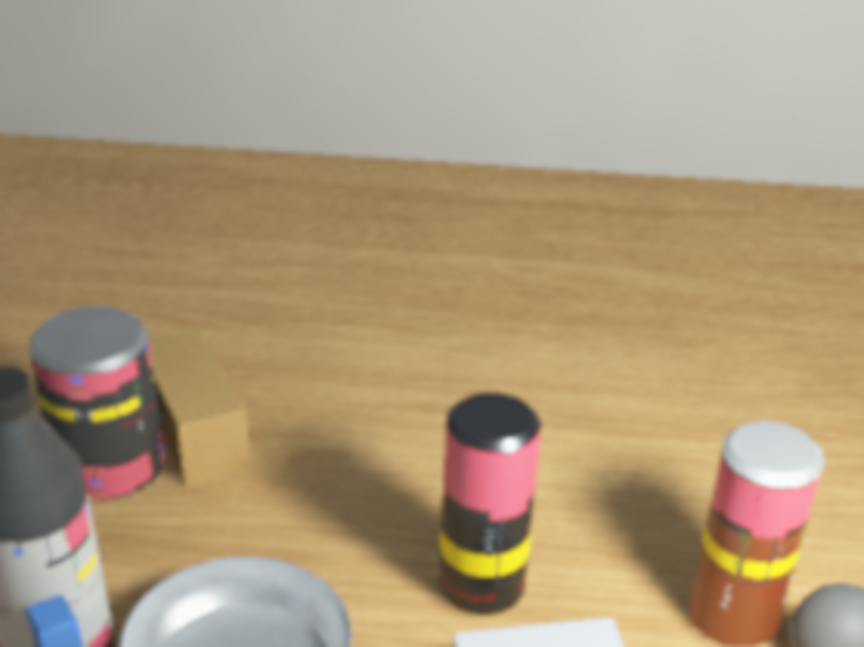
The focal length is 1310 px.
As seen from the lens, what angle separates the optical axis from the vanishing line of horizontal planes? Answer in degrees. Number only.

33

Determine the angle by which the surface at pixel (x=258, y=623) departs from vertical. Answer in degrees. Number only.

90

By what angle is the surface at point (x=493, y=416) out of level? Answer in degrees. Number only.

0

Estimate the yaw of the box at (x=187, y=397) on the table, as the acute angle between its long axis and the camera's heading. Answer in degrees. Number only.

26

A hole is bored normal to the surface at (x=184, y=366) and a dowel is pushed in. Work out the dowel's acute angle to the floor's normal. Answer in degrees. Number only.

0

